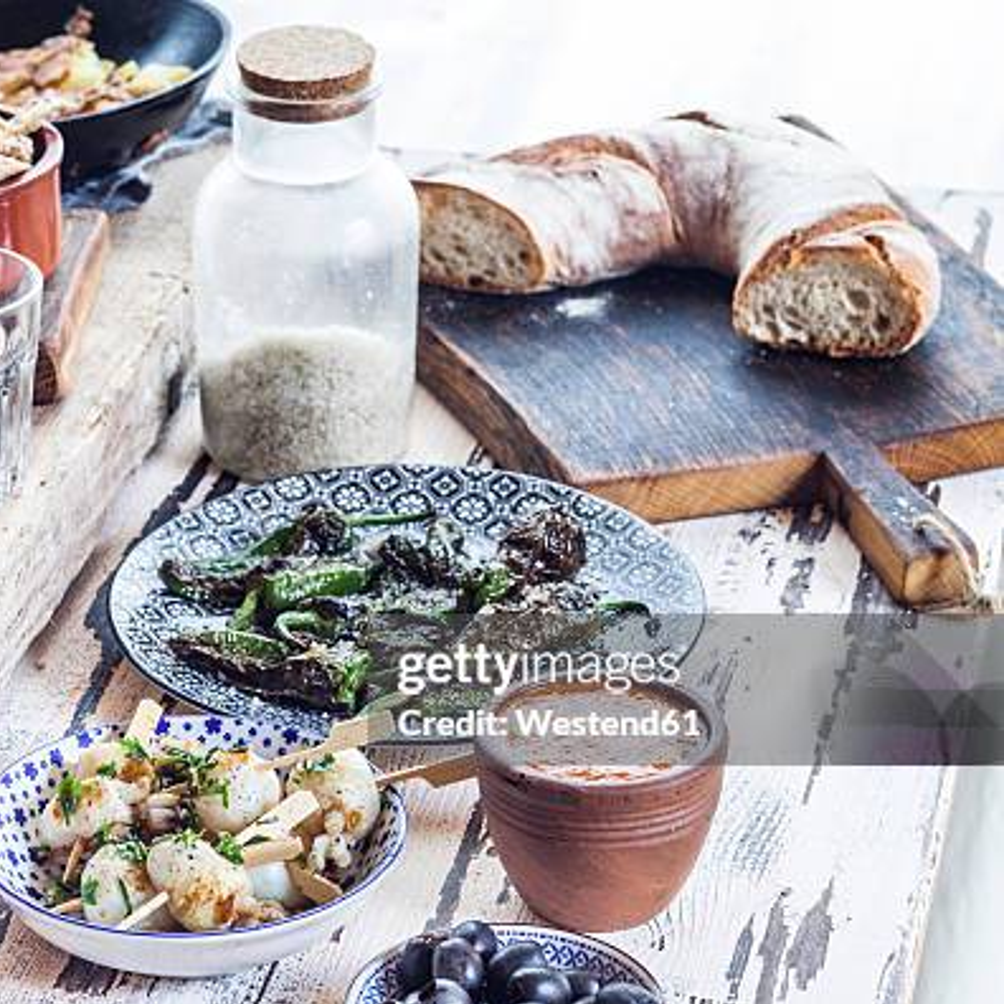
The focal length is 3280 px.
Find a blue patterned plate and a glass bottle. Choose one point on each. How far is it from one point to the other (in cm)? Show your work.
Blue patterned plate: at (379, 490), depth ~ 123.7 cm
Glass bottle: at (305, 264), depth ~ 125.8 cm
Gap across the image ~ 9.1 cm
Depth gap = 125.8 - 123.7 = 2.1 cm
Straight-line distance = sqrt(gap across the image**2 + depth gap**2) = sqrt(9.1**2 + 2.1**2) = 9.3 cm
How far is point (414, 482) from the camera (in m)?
1.239
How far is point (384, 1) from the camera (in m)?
1.583
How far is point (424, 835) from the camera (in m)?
1.097
